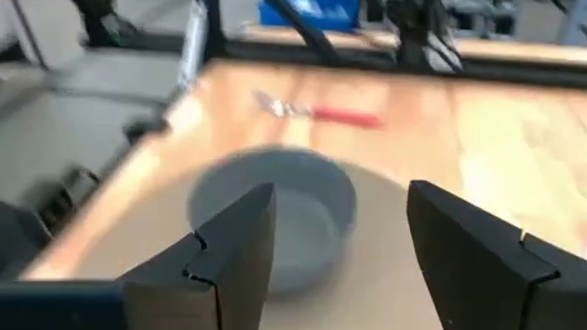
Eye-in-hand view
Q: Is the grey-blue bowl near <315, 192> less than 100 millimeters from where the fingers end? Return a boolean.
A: False
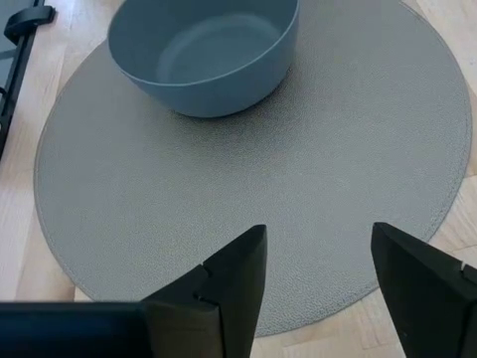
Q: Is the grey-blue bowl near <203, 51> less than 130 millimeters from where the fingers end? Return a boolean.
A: False
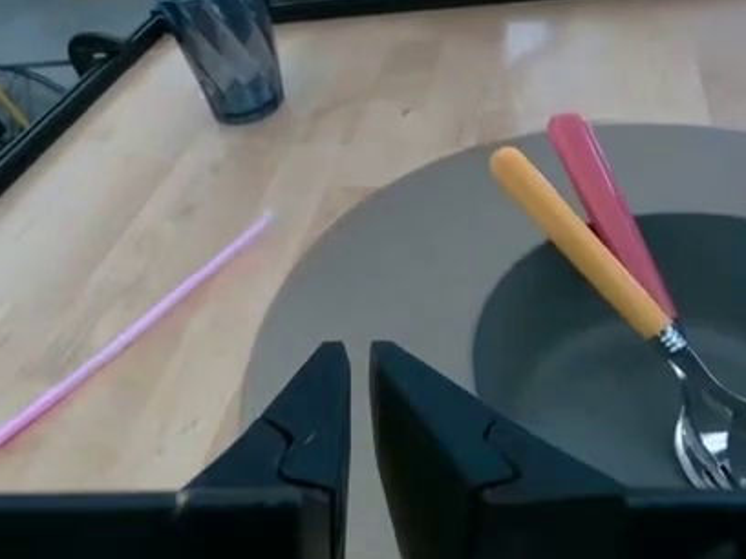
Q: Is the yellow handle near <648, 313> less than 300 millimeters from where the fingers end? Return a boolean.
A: True
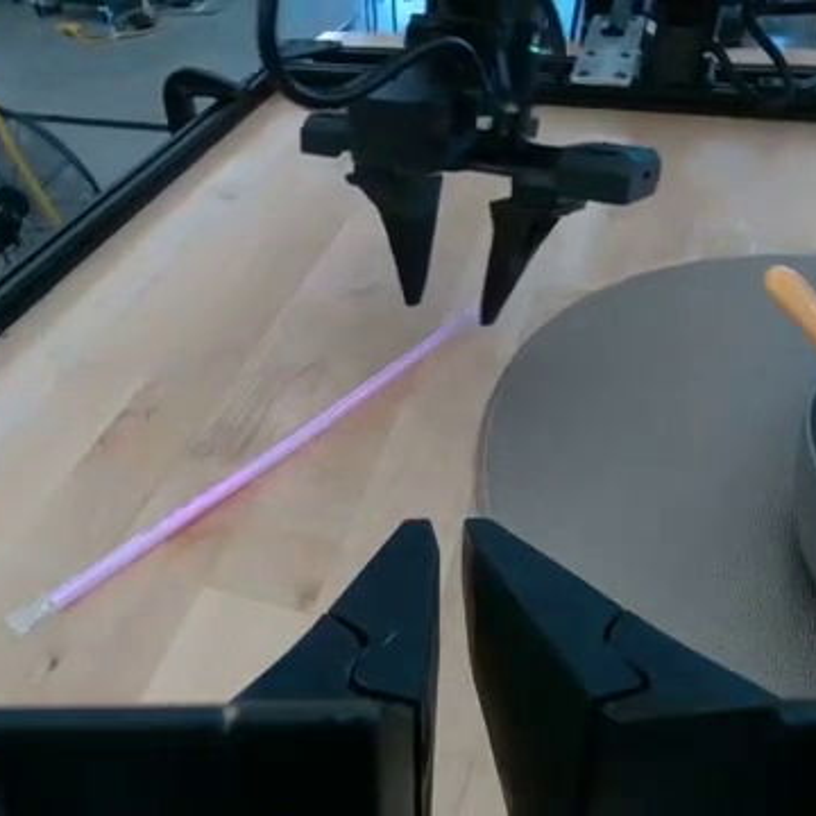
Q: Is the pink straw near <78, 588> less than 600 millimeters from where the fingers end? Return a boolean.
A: True
